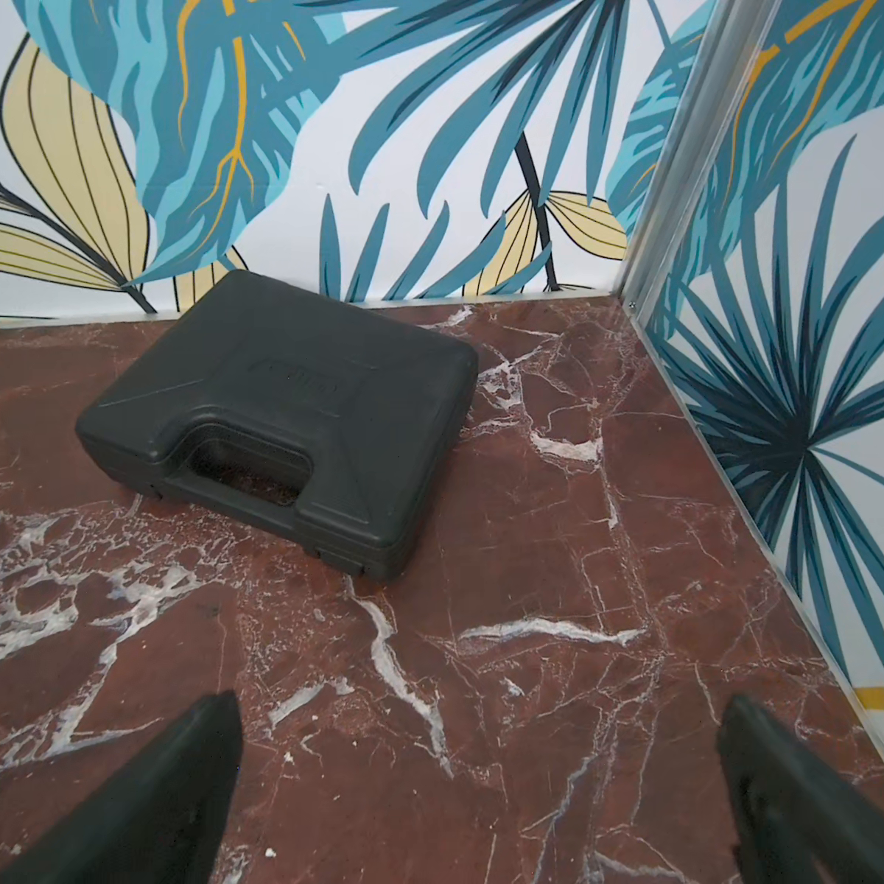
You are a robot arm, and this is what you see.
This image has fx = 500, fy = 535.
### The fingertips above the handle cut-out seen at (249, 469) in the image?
Nope.

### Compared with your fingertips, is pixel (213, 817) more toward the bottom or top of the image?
Bottom.

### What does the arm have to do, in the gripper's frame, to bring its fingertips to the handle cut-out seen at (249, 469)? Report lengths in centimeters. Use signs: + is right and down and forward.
(-16.1, 9.0, 24.2)

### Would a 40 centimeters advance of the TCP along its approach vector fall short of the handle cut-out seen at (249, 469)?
Nope.

